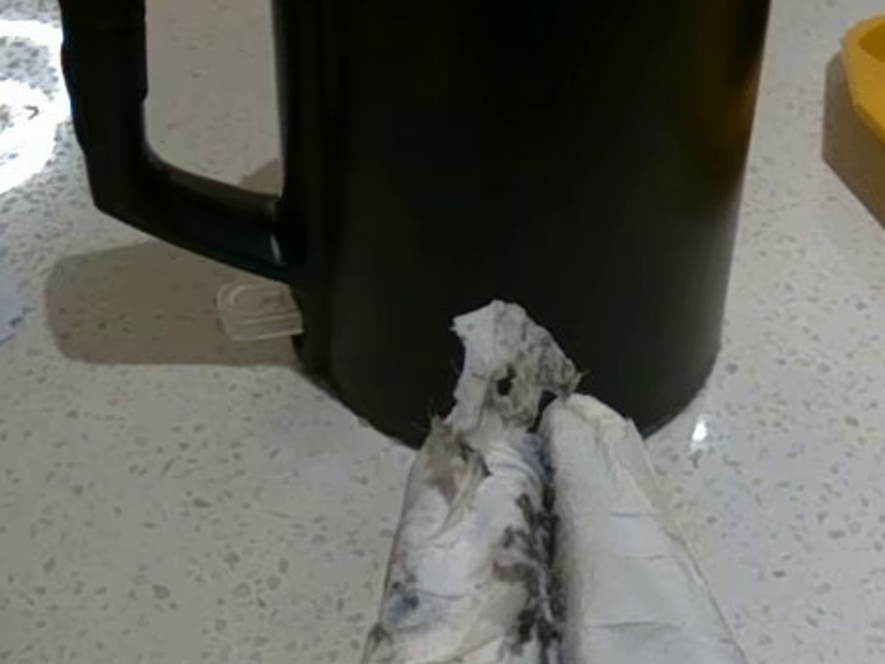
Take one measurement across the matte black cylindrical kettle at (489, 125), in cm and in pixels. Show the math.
True size ≈ 17.6 cm
Edges: (73, 125), (752, 125)
Size in pixels = 752 - 73 = 679 px
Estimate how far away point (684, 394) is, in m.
0.382
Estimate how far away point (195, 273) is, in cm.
43.1
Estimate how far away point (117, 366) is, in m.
0.404
